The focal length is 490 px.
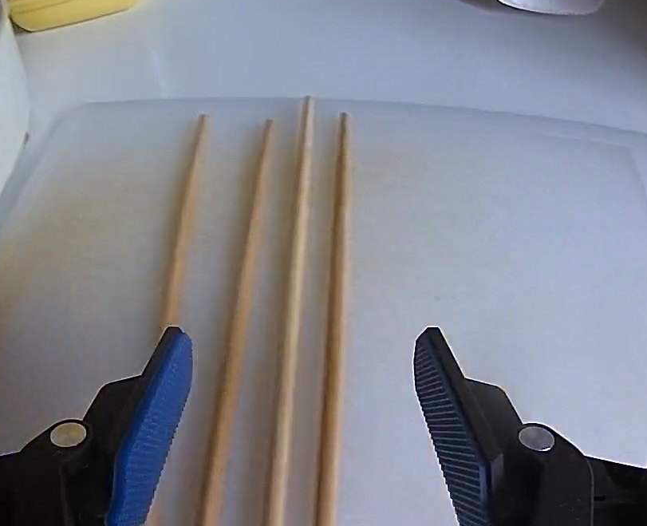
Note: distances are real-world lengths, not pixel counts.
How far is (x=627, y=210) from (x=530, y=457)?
0.189 m

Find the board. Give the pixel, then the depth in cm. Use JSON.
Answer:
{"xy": [540, 242], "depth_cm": 20.3}

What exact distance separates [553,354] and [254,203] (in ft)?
0.469

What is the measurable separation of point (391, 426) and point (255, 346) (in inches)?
2.32

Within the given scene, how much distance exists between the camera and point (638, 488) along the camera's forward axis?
0.219 feet

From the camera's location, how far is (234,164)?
235 millimetres

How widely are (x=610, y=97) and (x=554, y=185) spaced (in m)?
0.110

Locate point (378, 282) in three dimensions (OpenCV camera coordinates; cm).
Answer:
(2.2, 0.8, 19.6)

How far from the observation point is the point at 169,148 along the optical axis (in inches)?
9.61

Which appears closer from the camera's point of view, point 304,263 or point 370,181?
point 304,263

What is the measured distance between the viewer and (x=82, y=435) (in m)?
0.074

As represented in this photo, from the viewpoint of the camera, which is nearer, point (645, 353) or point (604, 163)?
point (645, 353)

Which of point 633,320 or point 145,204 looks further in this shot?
point 145,204

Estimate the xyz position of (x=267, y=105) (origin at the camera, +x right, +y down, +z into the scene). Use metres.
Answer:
(-0.030, -0.085, 0.256)

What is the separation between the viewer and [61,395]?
0.176 meters

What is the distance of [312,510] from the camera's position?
15.1 centimetres

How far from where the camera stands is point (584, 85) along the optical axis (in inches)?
10.72

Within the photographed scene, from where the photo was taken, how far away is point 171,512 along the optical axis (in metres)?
0.152
